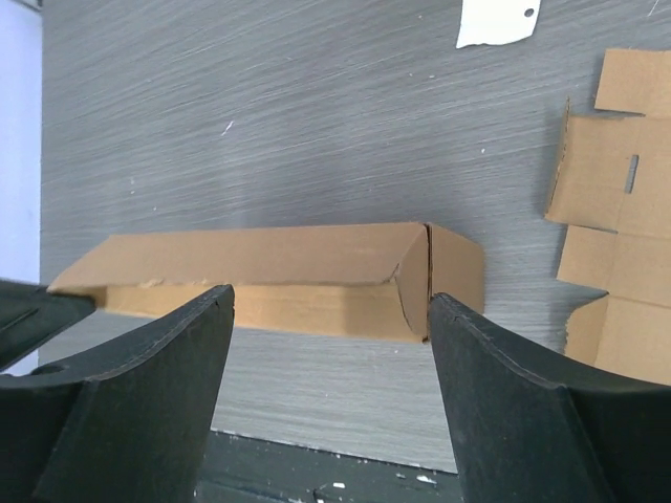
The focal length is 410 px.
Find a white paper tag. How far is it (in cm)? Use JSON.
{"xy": [490, 21], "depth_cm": 36.6}
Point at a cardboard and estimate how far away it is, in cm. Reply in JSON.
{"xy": [331, 280], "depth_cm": 19.4}
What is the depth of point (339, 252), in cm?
21.2
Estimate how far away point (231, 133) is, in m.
0.507
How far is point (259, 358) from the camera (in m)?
0.471
